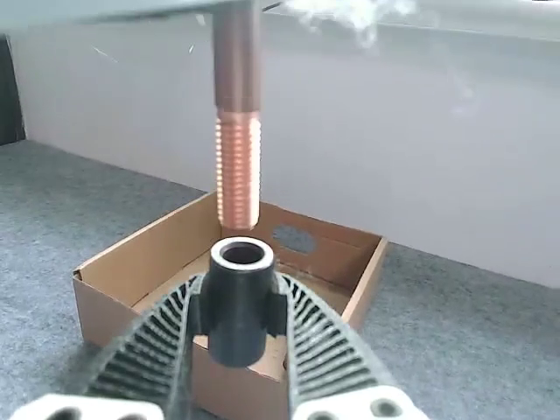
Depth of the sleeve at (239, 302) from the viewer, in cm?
10.9 cm
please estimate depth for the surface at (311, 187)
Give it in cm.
49.7 cm
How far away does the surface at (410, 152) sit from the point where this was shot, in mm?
429 mm
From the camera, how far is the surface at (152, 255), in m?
0.364 m
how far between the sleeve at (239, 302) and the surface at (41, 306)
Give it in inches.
12.8 in
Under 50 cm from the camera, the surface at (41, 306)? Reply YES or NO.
YES
